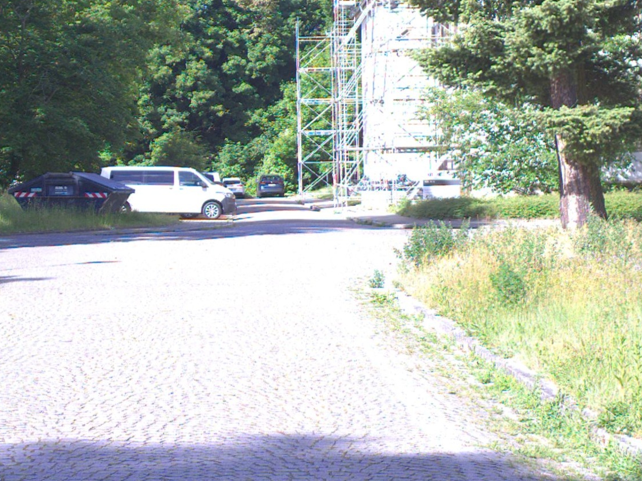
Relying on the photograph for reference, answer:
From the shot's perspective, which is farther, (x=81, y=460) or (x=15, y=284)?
(x=15, y=284)

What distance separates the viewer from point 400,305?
79.2 feet

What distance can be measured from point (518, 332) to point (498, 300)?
350 cm

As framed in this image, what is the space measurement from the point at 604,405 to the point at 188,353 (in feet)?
17.1

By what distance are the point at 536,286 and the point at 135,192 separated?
42721 mm

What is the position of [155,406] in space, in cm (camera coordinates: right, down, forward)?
(-108, 108, 1290)

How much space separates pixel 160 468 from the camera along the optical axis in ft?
33.5

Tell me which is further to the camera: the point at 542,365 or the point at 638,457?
the point at 542,365

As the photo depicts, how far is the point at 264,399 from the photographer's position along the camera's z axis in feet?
44.2

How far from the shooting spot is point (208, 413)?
12638 mm

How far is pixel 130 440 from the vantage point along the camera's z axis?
445 inches

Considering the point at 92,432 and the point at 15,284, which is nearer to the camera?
the point at 92,432

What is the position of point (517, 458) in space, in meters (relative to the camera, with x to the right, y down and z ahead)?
(1.08, 1.19, 10.98)

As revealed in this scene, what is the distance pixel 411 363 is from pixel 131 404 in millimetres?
4022

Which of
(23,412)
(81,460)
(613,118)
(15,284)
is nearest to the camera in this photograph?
(81,460)

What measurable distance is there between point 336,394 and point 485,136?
48.9 metres

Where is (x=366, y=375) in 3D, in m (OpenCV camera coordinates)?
(0.35, 1.04, 15.41)

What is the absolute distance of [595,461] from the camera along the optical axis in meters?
11.3

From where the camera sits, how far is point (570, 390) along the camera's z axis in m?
13.7

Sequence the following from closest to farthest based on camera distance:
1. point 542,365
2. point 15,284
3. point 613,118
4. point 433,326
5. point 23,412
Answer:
point 23,412, point 542,365, point 433,326, point 15,284, point 613,118

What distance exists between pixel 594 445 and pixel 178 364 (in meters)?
4.82

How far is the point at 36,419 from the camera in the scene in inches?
479

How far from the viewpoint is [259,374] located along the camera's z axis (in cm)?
1513
